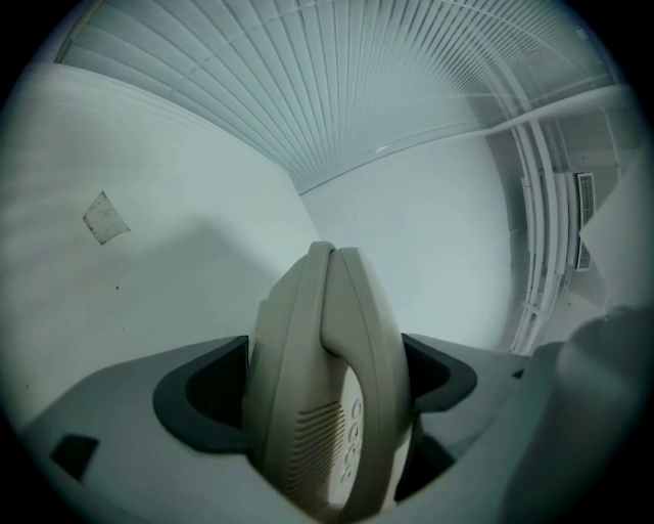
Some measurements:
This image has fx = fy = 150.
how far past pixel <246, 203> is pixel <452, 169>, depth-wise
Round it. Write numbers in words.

sixty-nine centimetres

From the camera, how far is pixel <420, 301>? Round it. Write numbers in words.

one hundred thirty-two centimetres

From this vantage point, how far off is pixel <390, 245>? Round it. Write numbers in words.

one hundred fifteen centimetres

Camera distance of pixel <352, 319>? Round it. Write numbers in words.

seven centimetres

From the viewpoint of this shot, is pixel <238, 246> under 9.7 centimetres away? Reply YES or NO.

NO

